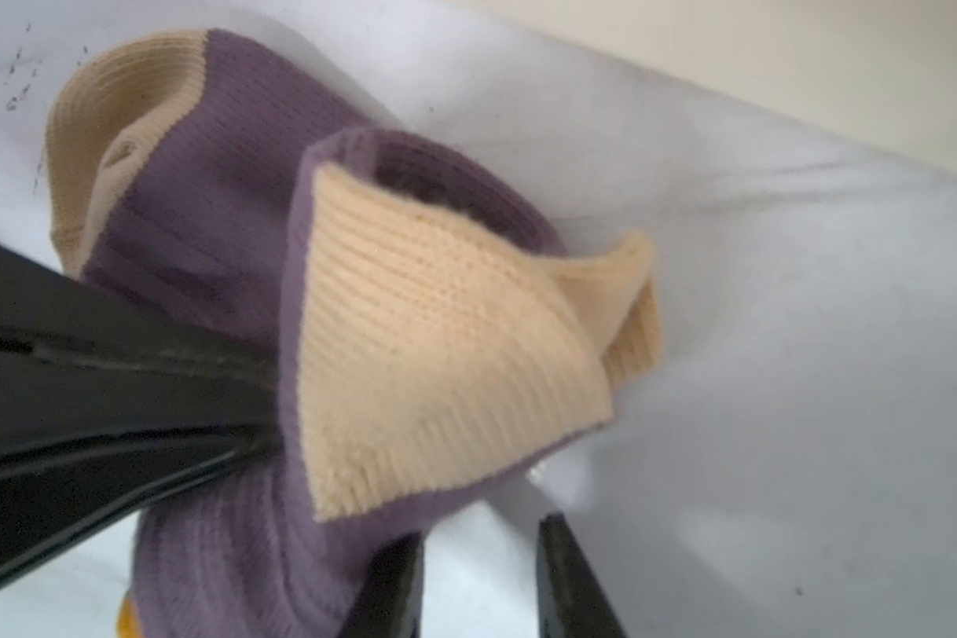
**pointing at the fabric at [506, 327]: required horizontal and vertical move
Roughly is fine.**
0 cm to the right, then 5 cm up

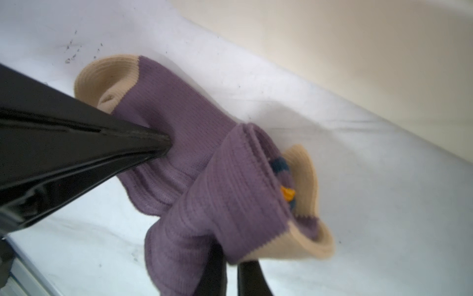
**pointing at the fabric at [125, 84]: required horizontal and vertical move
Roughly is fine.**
7 cm to the left, then 7 cm up

